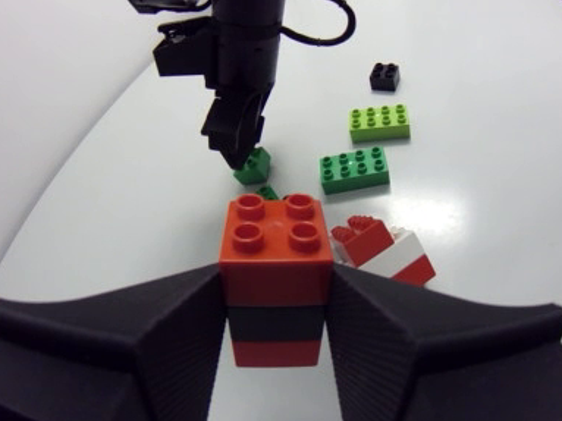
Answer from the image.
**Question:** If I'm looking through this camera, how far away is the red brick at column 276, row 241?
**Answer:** Estimated at 9.9 centimetres.

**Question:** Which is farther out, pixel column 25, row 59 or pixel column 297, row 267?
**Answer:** It would be pixel column 25, row 59.

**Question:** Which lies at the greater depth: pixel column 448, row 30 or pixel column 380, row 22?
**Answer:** Pixel column 380, row 22.

